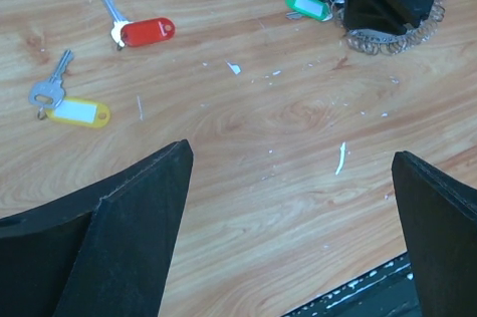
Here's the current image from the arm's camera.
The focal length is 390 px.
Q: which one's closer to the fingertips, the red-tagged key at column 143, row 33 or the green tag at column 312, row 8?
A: red-tagged key
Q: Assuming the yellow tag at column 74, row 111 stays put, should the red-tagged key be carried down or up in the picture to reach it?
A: down
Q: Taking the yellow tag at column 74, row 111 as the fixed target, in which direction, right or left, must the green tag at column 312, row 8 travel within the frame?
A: left
